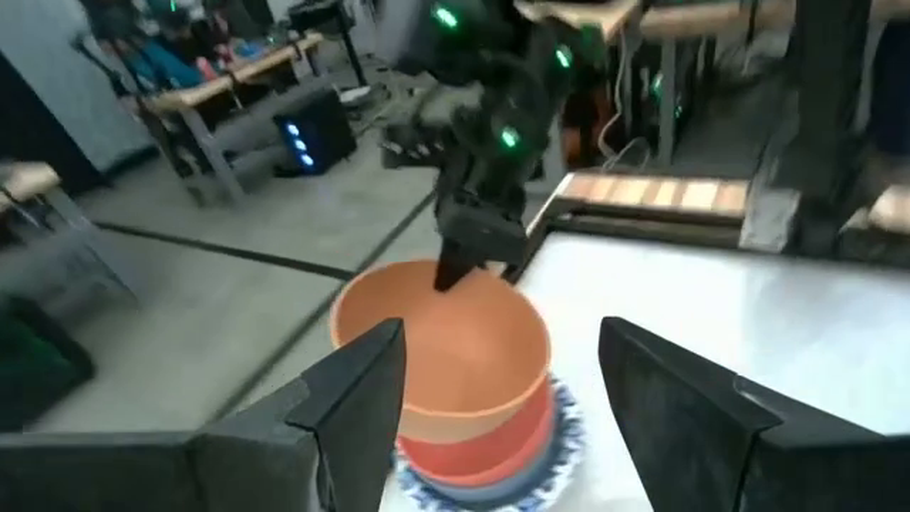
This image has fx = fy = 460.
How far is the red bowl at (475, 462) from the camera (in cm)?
40.7
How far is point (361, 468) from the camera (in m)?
0.075
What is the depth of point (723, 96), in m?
2.635
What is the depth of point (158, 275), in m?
2.545
